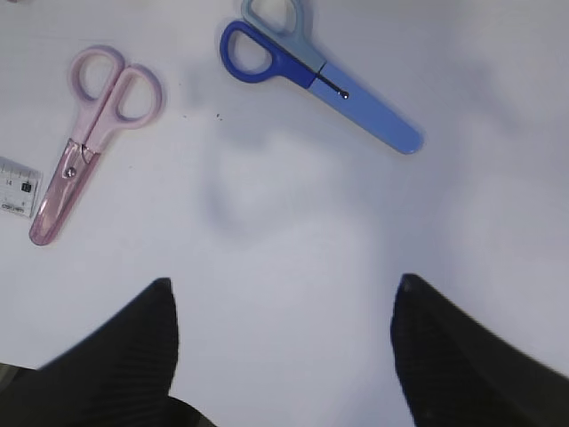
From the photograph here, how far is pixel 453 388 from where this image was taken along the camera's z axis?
0.273 ft

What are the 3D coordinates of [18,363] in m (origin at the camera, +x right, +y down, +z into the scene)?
(-0.174, 0.108, 0.284)

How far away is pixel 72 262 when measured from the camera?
27.0cm

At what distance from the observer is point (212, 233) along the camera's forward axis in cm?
26.1

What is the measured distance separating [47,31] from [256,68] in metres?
0.119

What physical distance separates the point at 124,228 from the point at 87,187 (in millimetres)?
32

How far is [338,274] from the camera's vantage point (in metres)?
0.261

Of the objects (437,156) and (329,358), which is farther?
(329,358)

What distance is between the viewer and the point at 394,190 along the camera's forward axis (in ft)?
0.821

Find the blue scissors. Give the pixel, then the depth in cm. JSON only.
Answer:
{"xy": [324, 80], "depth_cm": 23.5}

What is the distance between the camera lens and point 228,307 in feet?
0.884

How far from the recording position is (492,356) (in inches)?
3.10

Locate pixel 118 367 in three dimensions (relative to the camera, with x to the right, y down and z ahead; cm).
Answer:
(-3.1, 3.2, 8.2)

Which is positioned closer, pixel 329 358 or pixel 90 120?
pixel 90 120

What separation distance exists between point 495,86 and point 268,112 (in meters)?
0.124

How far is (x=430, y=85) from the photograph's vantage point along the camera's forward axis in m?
0.238

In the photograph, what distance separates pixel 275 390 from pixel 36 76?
0.236 meters

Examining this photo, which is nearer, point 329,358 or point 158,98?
point 158,98
